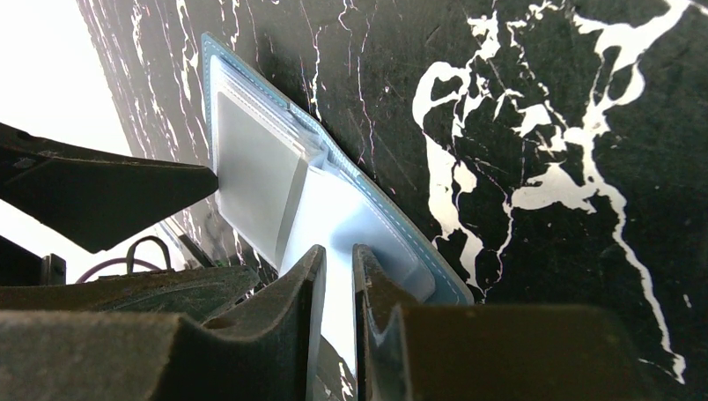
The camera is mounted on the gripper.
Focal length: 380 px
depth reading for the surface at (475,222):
107 millimeters
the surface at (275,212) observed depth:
182 millimeters
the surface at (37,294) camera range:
116 millimeters
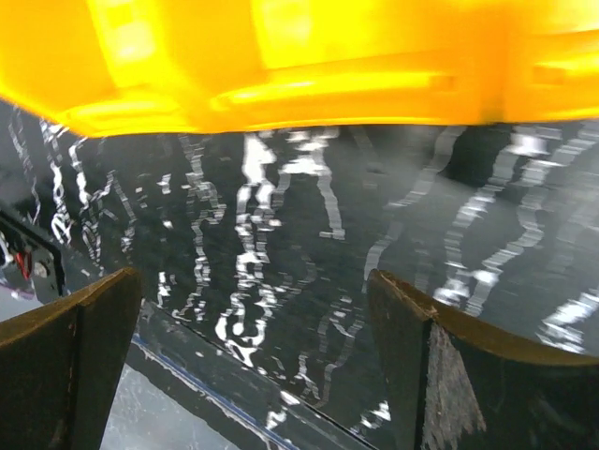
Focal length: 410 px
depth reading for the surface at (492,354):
69 millimeters
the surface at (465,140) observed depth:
189 millimeters
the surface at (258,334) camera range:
314 millimeters
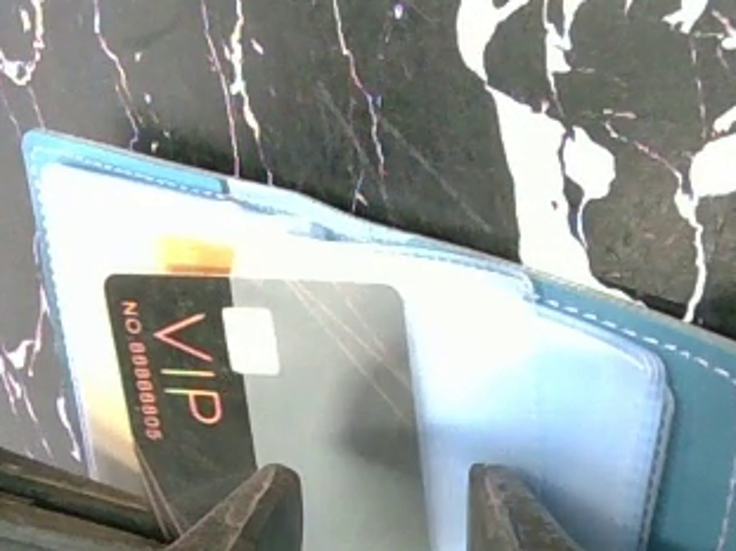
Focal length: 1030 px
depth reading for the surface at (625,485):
129 millimeters
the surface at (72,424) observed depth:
273 millimeters
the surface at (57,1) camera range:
212 millimeters
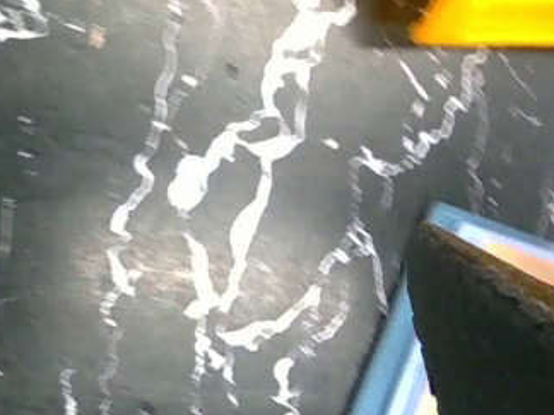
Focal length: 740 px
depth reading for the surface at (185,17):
263 millimeters
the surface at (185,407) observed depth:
294 millimeters
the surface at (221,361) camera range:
294 millimeters
